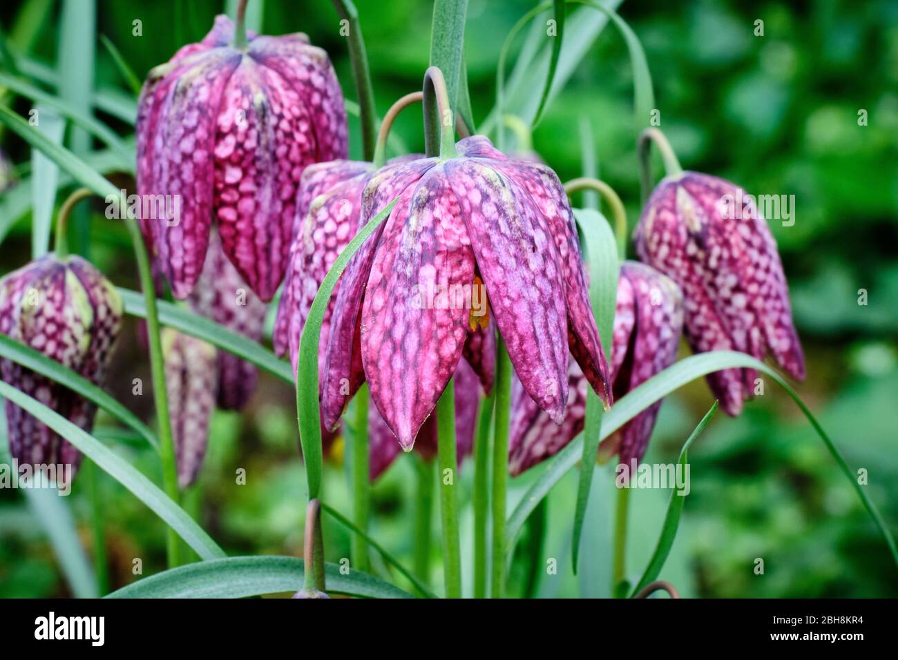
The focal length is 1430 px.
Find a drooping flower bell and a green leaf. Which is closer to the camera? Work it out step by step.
Drooping flower bell: at (445, 278), depth: about 18.7 cm
Green leaf: at (604, 322), depth: about 21.6 cm
Depths: 18.7 < 21.6
Closer to the camera: drooping flower bell
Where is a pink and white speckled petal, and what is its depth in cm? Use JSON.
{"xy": [418, 306], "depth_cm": 18.6}
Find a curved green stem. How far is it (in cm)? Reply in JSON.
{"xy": [157, 380], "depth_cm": 24.4}
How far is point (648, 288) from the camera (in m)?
0.237
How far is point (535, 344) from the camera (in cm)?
18.7
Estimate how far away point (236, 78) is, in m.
0.225
